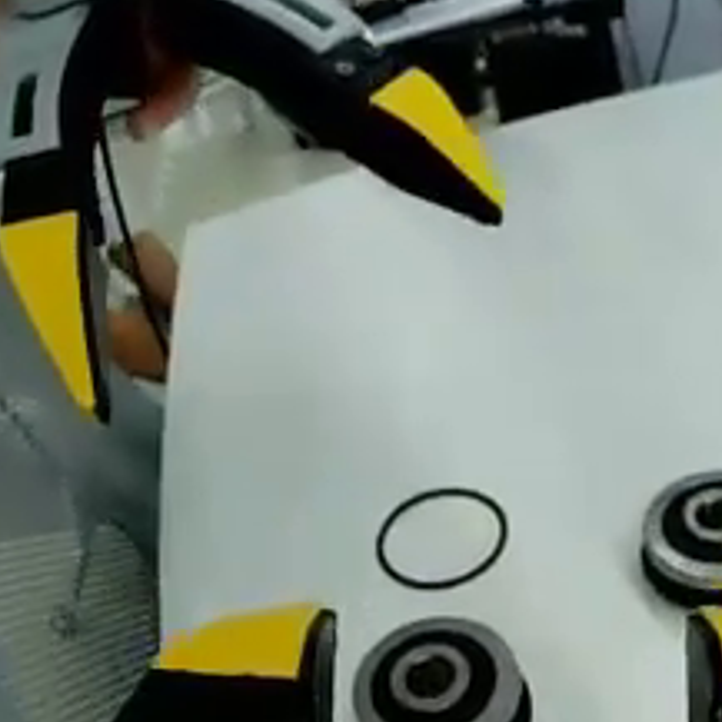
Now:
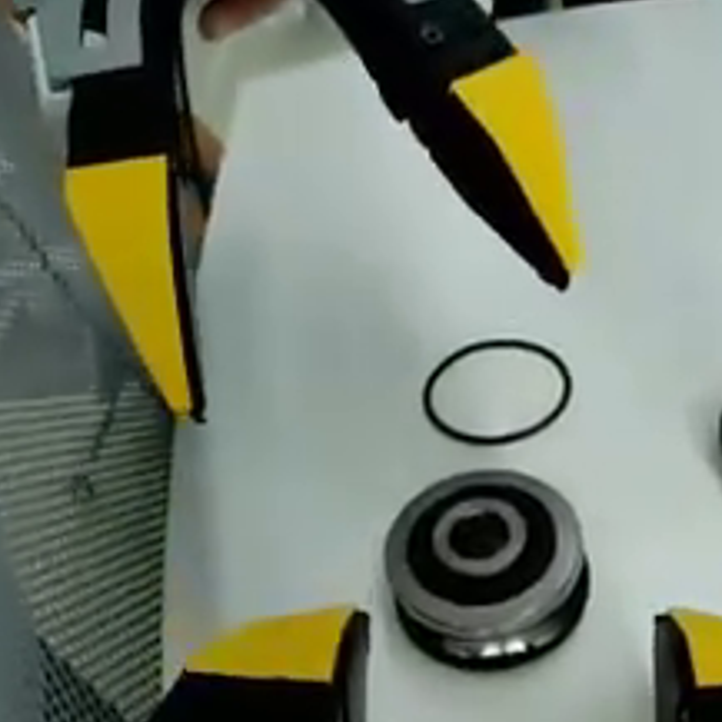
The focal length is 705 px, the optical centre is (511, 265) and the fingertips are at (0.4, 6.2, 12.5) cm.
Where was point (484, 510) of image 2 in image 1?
[432, 655]
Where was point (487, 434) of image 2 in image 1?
[433, 579]
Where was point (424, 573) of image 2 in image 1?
[386, 711]
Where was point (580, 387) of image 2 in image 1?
[514, 529]
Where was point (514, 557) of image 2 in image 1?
[461, 694]
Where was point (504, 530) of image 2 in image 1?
[450, 671]
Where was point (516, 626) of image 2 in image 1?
out of view
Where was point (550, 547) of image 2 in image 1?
[492, 683]
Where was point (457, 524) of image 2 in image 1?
[410, 668]
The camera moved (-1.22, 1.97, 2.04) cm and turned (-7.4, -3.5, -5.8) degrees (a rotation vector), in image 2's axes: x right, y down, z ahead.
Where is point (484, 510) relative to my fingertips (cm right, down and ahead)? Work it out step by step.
In image 1: (432, 655)
Lens distortion: too large to triangulate
Depth by eye ≈ 14.3 cm
Right of the camera ≈ -0.6 cm
Down from the camera ≈ 5.2 cm
From the fingertips = (right, down, depth) − fingertips = (-0.6, 5.2, 14.3) − (0.4, 6.2, 12.5) = (-1.0, -1.0, 1.8) cm
Between the fingers? no
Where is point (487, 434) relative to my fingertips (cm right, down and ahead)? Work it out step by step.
In image 1: (433, 579)
Lens distortion: too large to triangulate
Depth by eye ≈ 18.8 cm
Right of the camera = (x − centre x) × depth ÷ focal length = (487 − 511) × 18.8 ÷ 705 = -0.6 cm
Down from the camera = (y − centre y) × depth ÷ focal length = (434 − 265) × 18.8 ÷ 705 = 4.5 cm
From the fingertips = (right, down, depth) − fingertips = (-0.6, 4.5, 18.8) − (0.4, 6.2, 12.5) = (-1.0, -1.7, 6.3) cm
Between the fingers? no
